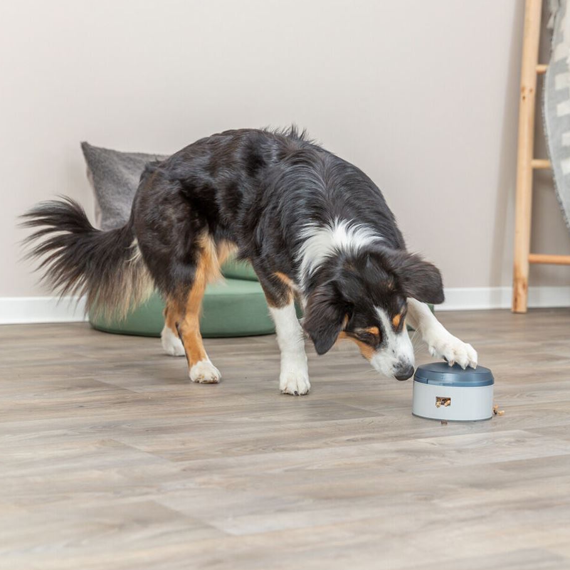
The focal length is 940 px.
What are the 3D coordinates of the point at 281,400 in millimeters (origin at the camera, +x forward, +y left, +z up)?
(2529, 10, -310)

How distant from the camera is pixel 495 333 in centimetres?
395

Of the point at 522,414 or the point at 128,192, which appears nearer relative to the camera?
the point at 522,414

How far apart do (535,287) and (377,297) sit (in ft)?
10.3

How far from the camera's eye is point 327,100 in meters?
4.58

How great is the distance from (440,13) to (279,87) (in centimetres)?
97

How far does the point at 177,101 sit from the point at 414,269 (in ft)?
7.62

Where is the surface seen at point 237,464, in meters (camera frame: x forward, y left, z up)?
(1.86, 0.09, -0.35)

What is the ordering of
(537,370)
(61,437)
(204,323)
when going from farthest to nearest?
(204,323) → (537,370) → (61,437)

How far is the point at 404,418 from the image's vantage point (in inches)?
90.4

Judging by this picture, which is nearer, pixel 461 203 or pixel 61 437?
pixel 61 437

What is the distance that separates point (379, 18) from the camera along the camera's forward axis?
15.2 ft

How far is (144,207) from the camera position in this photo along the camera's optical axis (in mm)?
2916

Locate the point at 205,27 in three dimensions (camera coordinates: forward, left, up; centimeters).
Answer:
(432, 36, 118)

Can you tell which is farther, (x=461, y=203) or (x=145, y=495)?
(x=461, y=203)

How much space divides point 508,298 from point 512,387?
243cm

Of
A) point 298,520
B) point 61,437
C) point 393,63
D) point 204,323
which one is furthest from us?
point 393,63

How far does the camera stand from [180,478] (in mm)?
1750

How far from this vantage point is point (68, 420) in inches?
88.8

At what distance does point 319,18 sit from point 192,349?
2.27 meters

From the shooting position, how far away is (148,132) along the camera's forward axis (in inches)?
168

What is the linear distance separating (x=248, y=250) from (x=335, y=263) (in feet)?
1.56

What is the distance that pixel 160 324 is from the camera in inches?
146
